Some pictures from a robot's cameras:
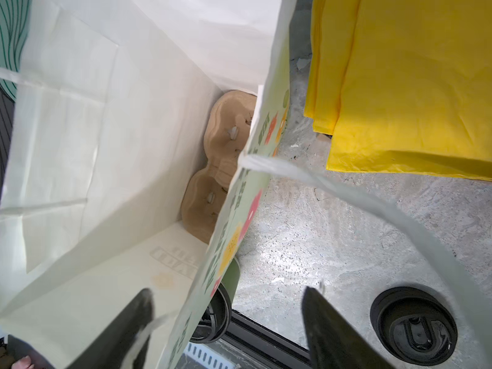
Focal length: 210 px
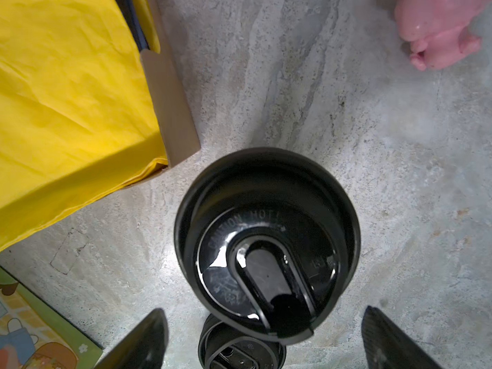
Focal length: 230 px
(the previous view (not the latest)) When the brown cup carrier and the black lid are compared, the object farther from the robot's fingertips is the black lid.
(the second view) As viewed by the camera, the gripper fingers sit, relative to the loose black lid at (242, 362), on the right.
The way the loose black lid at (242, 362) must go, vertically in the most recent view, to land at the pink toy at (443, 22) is up.
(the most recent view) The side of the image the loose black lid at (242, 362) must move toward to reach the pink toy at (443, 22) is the right.
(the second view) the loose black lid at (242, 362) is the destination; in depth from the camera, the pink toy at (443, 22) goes farther
